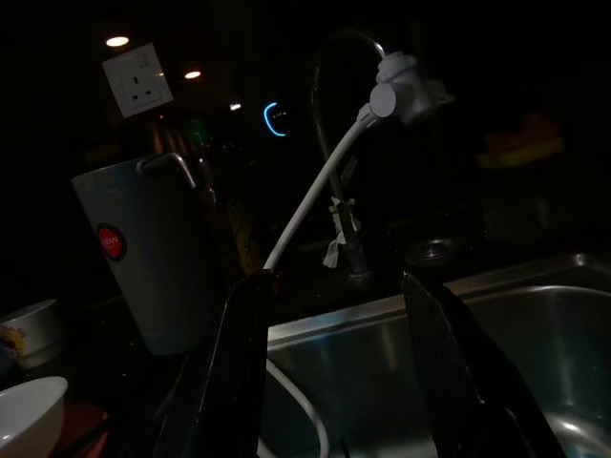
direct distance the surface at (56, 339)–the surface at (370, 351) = 472mm
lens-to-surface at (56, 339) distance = 577mm
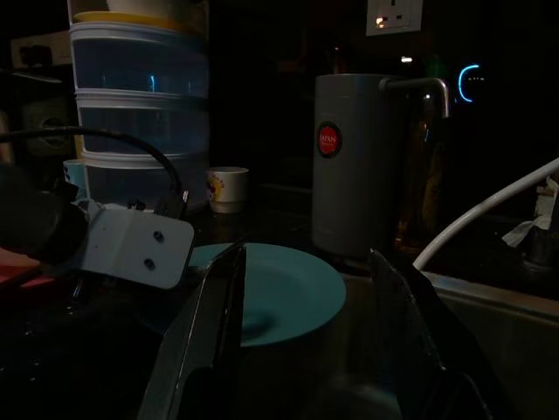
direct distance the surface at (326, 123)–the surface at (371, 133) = 60mm
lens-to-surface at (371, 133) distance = 434mm
